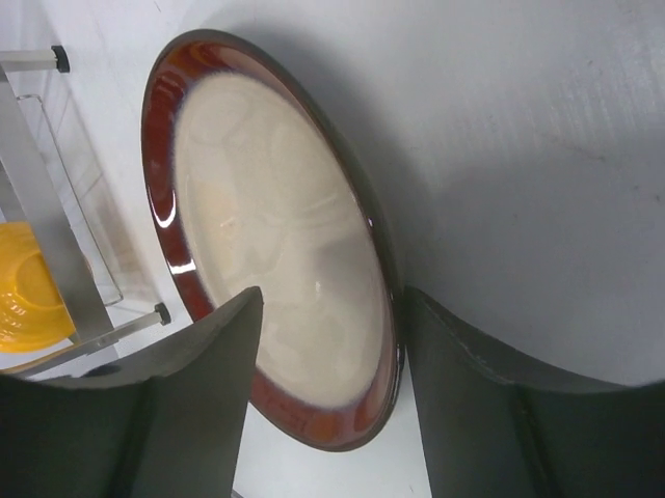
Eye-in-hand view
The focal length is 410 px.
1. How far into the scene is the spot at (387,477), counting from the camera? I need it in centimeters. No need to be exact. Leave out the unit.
21
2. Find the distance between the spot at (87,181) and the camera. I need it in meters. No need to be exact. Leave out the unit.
0.47
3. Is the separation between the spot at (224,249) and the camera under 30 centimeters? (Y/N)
Y.
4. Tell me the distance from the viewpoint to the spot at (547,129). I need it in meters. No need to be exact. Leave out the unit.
0.10
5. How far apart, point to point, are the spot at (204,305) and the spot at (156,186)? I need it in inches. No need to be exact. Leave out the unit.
3
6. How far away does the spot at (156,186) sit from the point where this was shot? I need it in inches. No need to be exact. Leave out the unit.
10
